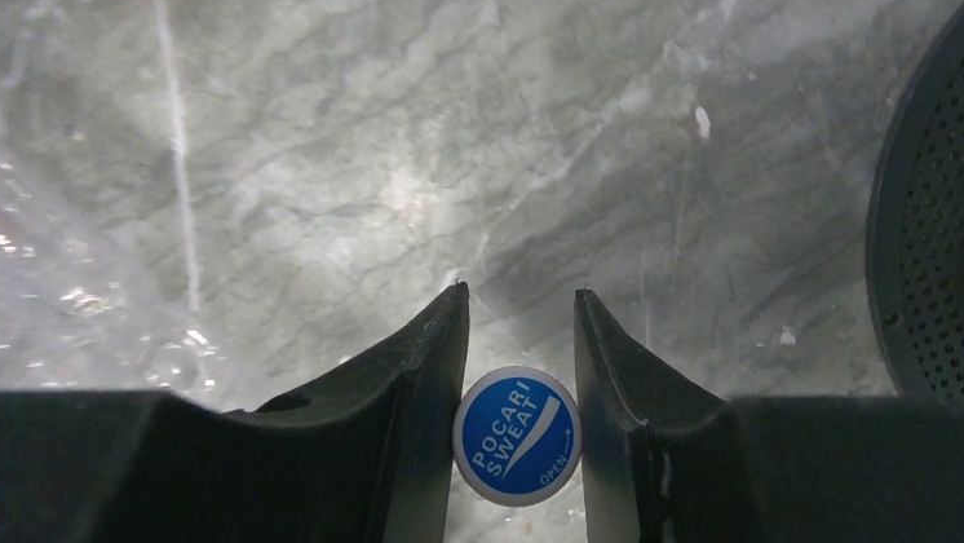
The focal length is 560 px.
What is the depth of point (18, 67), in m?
0.169
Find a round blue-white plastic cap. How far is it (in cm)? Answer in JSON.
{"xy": [514, 429], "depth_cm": 12.2}
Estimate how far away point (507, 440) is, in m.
0.121
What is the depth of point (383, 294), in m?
0.171
